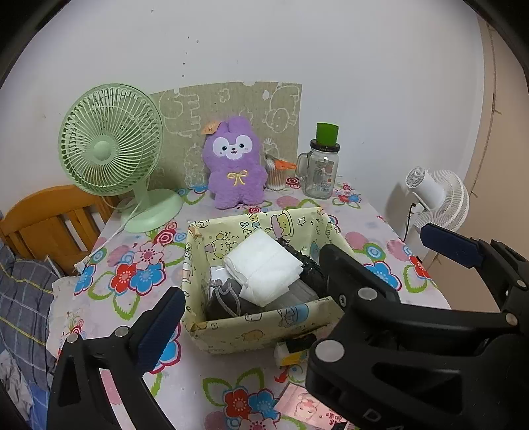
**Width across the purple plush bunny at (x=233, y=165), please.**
approximately 12.4 cm

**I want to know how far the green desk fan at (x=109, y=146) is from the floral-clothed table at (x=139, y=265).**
approximately 22.2 cm

